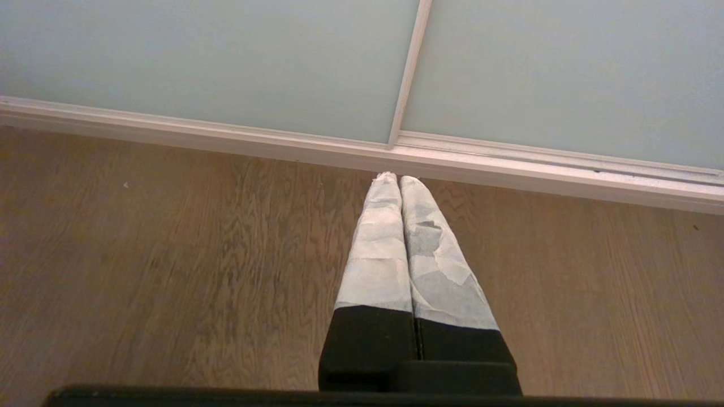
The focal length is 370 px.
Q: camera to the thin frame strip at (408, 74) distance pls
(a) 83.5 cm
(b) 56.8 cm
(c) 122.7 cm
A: (b)
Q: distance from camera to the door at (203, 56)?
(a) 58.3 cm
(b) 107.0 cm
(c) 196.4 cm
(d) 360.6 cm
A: (a)
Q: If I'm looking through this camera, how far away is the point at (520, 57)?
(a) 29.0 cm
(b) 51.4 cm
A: (b)
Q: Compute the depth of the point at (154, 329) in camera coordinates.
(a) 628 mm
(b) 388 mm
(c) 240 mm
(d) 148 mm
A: (a)
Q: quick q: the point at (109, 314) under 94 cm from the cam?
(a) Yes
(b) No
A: (a)
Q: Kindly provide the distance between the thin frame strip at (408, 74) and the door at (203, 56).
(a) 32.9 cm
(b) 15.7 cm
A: (a)
